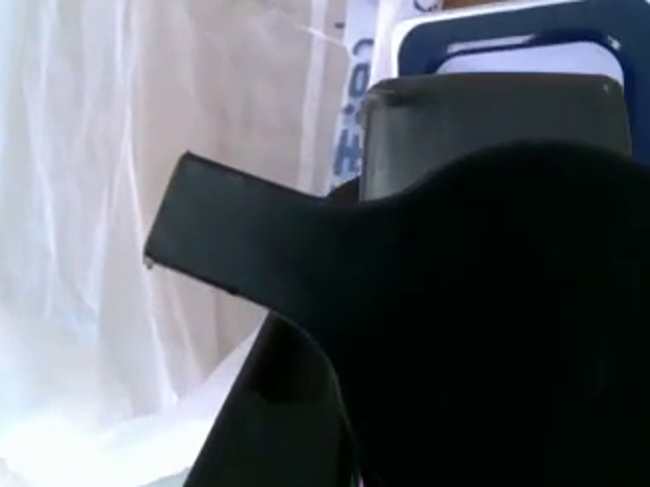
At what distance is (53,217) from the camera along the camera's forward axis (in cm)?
31.2

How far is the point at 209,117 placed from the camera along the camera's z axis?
1.161 feet

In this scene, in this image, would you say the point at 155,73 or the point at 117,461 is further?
the point at 155,73

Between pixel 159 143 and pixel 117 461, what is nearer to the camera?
pixel 117 461

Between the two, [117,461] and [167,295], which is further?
[167,295]

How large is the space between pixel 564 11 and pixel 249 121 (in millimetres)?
193

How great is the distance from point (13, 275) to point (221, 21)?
0.158 m

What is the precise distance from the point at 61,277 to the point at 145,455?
10.1 centimetres

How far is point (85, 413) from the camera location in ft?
1.046

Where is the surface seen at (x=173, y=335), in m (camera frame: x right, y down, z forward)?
(-0.077, 0.048, 0.354)

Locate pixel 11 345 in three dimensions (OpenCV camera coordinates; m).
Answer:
(-0.128, 0.042, 0.290)

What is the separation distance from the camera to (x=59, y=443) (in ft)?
0.941

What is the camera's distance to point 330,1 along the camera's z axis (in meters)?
0.313

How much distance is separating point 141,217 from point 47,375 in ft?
0.288

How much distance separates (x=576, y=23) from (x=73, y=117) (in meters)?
0.230

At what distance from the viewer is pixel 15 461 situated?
274 mm

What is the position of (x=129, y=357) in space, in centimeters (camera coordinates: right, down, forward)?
(-9.7, 5.7, 34.7)

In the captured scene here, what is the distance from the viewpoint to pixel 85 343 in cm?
33.2

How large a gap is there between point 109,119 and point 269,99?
77 mm

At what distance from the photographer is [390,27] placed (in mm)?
236

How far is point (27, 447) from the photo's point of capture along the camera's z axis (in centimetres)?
28.1
